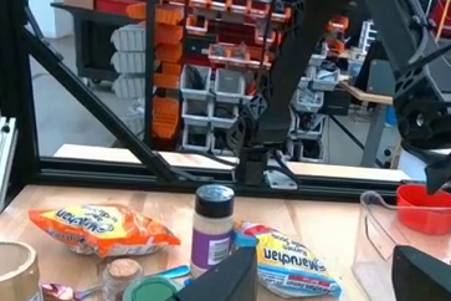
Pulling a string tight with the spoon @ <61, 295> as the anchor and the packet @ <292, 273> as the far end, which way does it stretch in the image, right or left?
Right.

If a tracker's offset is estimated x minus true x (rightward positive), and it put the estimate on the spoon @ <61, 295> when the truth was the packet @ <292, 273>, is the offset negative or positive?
Negative.

